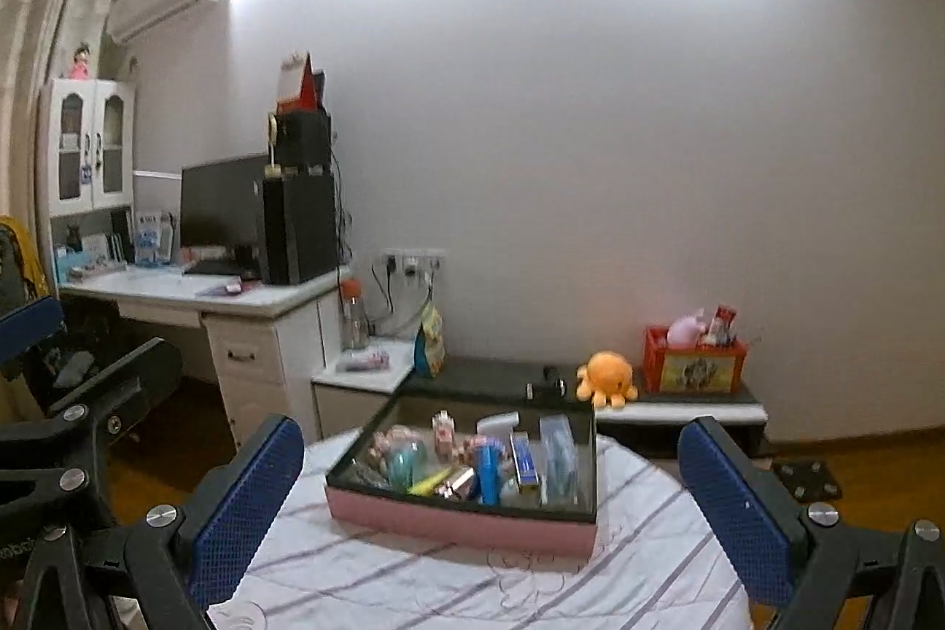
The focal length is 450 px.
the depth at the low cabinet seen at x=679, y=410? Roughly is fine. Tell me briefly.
Depth: 1.2 m.
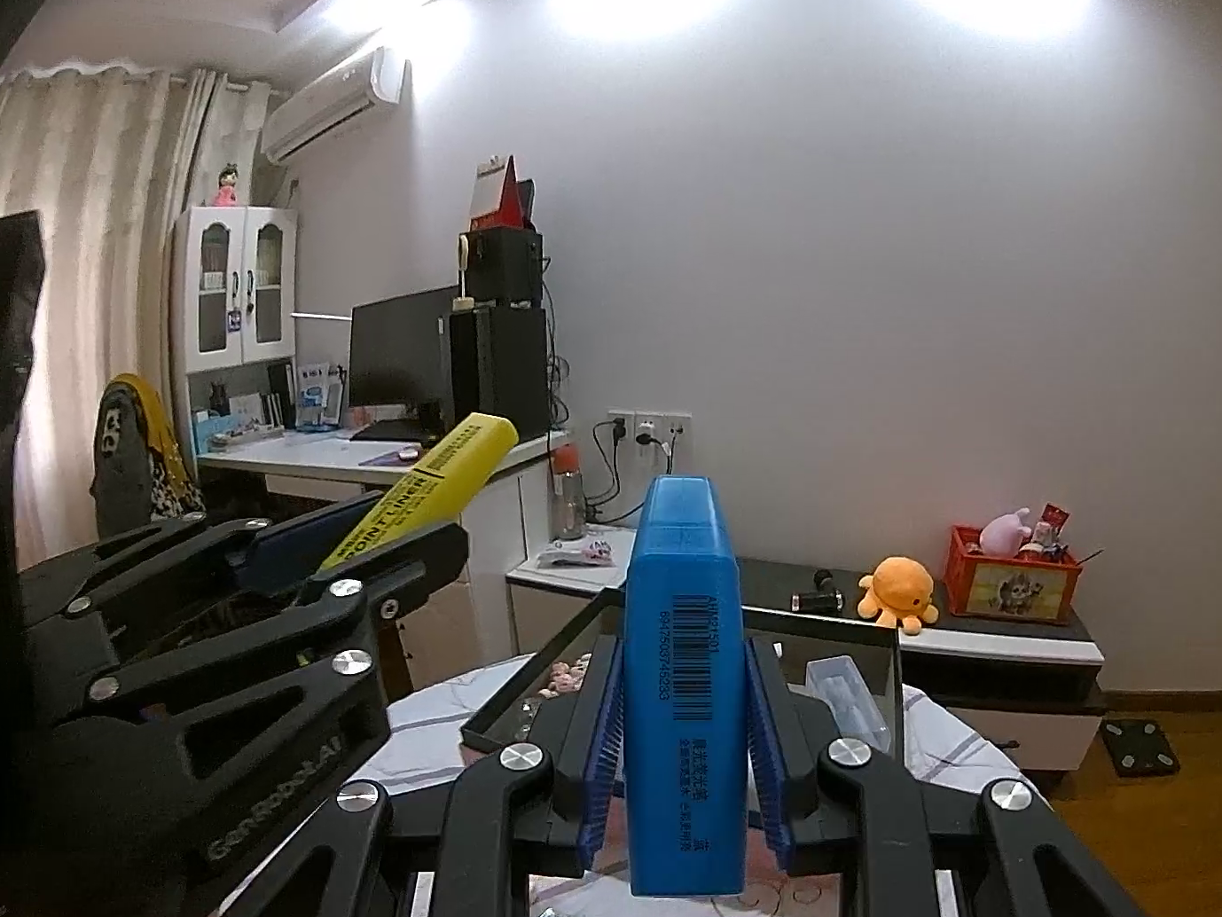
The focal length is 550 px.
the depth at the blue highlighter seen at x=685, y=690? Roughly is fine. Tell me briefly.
Depth: 0.1 m.
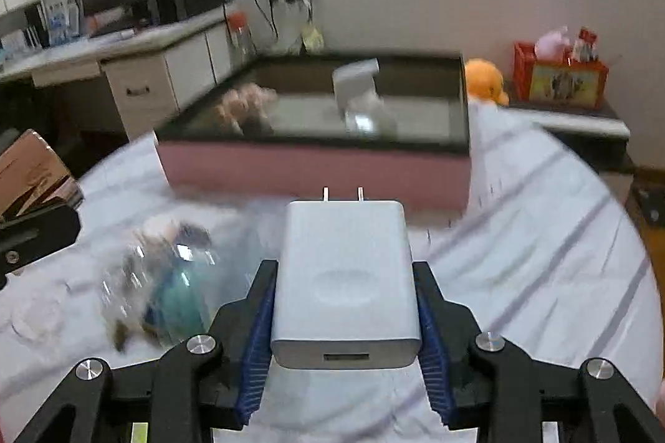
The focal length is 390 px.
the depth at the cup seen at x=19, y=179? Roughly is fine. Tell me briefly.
Depth: 0.1 m.
